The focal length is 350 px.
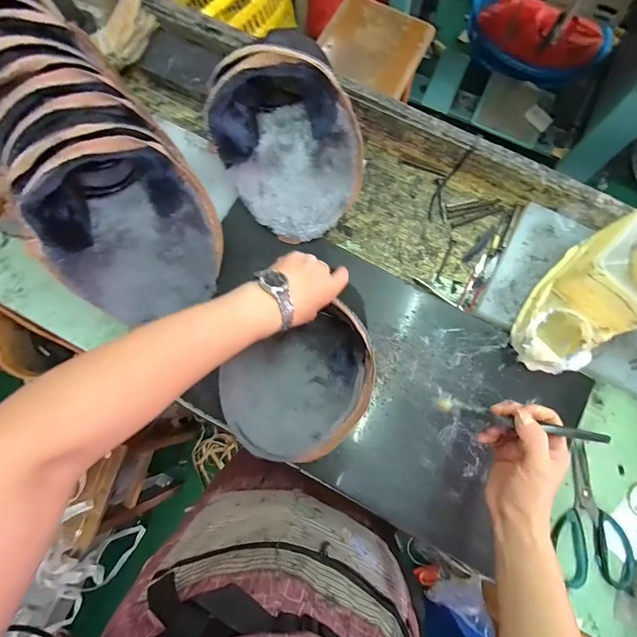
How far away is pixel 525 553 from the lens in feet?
0.949

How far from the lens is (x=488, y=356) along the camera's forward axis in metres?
0.495

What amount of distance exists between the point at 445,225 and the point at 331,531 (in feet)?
1.579

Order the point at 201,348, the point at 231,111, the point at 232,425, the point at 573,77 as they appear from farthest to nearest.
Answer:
the point at 573,77 > the point at 231,111 > the point at 232,425 > the point at 201,348

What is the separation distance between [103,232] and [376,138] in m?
0.442

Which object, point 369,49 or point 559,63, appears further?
point 559,63

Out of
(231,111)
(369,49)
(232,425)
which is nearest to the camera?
(232,425)

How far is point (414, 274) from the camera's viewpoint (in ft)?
1.830

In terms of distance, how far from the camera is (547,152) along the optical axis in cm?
130.5

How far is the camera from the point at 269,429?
0.467 m

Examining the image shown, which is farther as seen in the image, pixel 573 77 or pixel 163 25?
pixel 573 77

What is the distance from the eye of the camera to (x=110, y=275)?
1.645 feet

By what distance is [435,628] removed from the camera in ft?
2.873

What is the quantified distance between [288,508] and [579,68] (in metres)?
1.794

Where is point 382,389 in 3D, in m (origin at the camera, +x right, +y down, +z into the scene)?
(0.092, 0.102, 0.495)

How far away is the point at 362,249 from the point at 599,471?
0.470 meters

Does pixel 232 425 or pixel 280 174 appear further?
pixel 280 174

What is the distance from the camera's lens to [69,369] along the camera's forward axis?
0.255 m

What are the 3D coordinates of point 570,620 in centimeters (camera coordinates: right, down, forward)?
(20.5, 24.5, 27.4)

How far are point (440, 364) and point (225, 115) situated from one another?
0.468 metres

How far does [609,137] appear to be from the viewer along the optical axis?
41.45 inches

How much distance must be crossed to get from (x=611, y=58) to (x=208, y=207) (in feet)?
5.306

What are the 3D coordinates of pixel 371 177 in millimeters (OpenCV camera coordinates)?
(90, -238, 591)
